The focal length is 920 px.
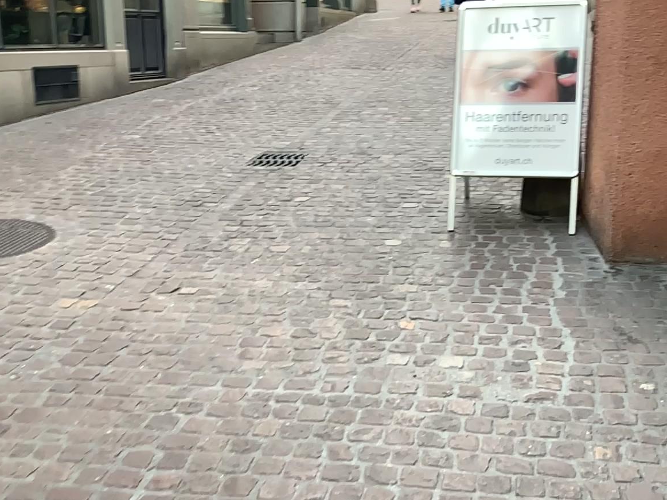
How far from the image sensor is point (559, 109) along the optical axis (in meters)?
4.60

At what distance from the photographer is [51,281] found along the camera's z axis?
433cm

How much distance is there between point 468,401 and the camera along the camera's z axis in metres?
3.00

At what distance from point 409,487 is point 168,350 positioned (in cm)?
134

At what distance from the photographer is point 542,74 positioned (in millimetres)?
4621

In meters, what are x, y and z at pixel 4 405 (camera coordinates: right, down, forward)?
(-1.13, 0.53, 3.10)

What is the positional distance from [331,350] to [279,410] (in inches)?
19.9

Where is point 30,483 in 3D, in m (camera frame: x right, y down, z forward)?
(-0.88, 0.68, 2.62)

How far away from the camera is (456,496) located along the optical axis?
2480 millimetres

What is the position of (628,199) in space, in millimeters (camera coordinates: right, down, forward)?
(1294, -221, 4064)

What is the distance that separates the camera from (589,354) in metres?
3.30

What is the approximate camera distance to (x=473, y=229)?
476cm

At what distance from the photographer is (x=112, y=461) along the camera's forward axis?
2723mm

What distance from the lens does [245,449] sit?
2767 mm
